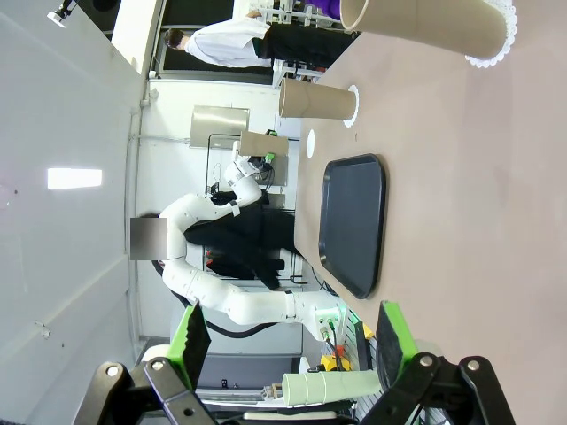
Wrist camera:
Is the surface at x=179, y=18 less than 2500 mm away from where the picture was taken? no
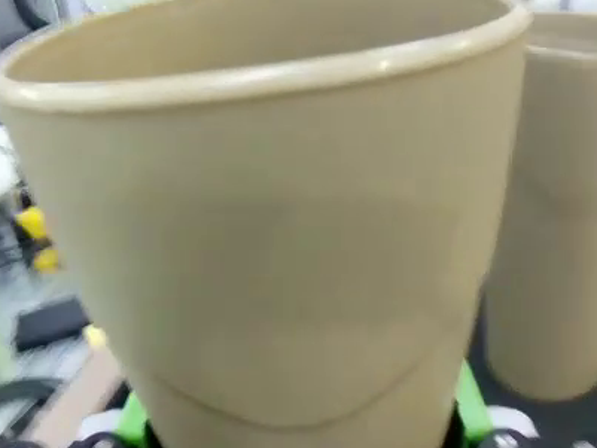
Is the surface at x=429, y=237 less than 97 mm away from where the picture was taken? yes
